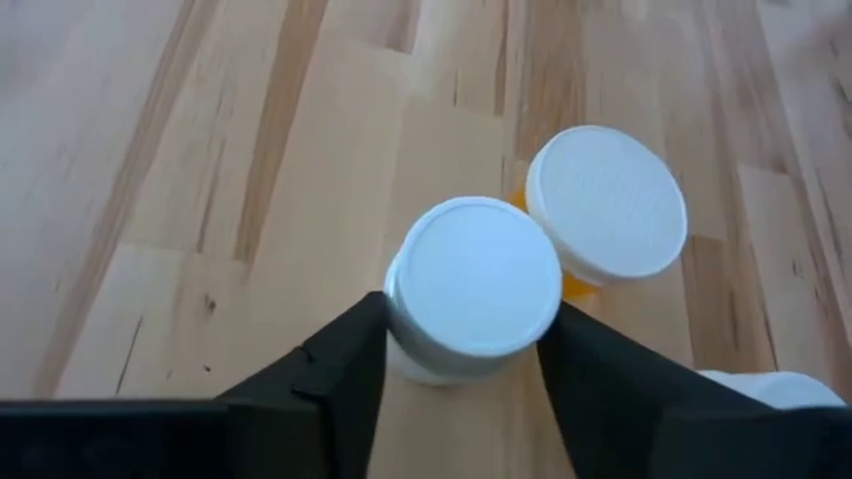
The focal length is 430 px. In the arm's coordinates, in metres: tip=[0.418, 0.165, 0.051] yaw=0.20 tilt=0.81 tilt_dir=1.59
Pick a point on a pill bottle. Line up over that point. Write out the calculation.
Pill bottle: pixel (474, 272)
Spot straight below the gripper: (468, 318)
Error right in the picture ~ -0.005 m
Error up in the picture ~ 0.003 m
Picture right, in the arm's axes = (cos(yaw), sin(yaw)) = (cos(0.20), sin(0.20)) = (0.980, 0.199)
Picture up, in the arm's axes = (-sin(yaw), cos(yaw)) = (-0.199, 0.980)
Move = error right * picture right + error up * picture up = -0.005 * (0.980, 0.199) + 0.003 * (-0.199, 0.980) = (-0.005, 0.002) m
Goal = tip + move = (0.418, 0.165) + (-0.005, 0.002) = (0.413, 0.167) m
Distance to move = sqrt((-0.005)**2 + 0.002**2) = 0.005 m
Already lined up (within 0.02 m)? 0.005 < 0.02, so yes
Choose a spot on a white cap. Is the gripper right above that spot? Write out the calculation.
White cap: pixel (605, 197)
Spot straight below the gripper: (468, 318)
Error right in the picture ~ 0.033 m
Error up in the picture ~ 0.028 m
Picture right, in the arm's axes = (cos(yaw), sin(yaw)) = (cos(0.20), sin(0.20)) = (0.980, 0.199)
Picture up, in the arm's axes = (-sin(yaw), cos(yaw)) = (-0.199, 0.980)
Move = error right * picture right + error up * picture up = 0.033 * (0.980, 0.199) + 0.028 * (-0.199, 0.980) = (0.027, 0.034) m
Goal = tip + move = (0.418, 0.165) + (0.027, 0.034) = (0.445, 0.199) m
Distance to move = sqrt(0.027**2 + 0.034**2) = 0.043 m
Lined up (within 0.02 m)? 0.043 >= 0.02, so no
